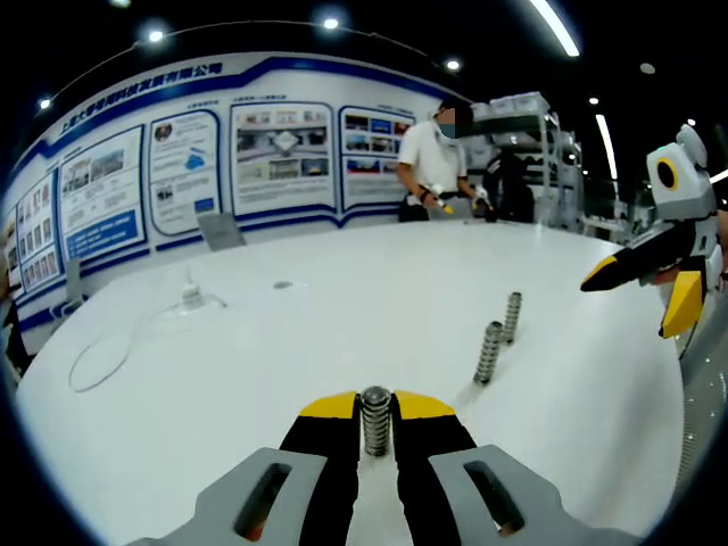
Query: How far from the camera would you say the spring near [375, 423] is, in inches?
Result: 4.5 inches
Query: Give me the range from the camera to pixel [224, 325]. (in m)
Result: 0.284 meters
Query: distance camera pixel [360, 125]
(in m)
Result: 2.061 meters
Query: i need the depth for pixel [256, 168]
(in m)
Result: 1.715 meters
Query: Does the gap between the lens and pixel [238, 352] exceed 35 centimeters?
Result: No
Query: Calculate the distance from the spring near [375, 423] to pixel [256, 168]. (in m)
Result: 2.120 meters
